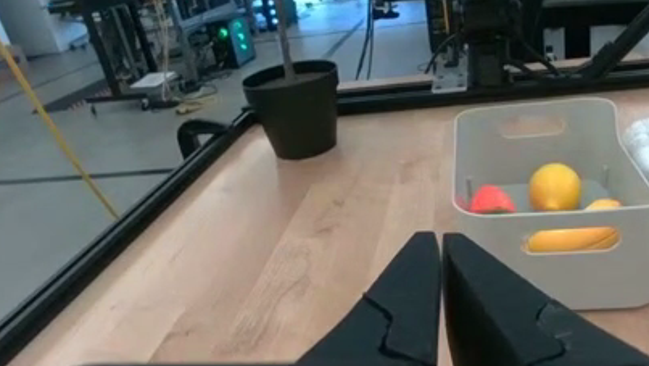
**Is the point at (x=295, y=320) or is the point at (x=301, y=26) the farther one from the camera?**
the point at (x=301, y=26)

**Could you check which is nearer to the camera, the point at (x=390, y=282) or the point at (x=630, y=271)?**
It's the point at (x=390, y=282).

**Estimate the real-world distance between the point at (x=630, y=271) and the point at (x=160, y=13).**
Approximately 4.180 metres.

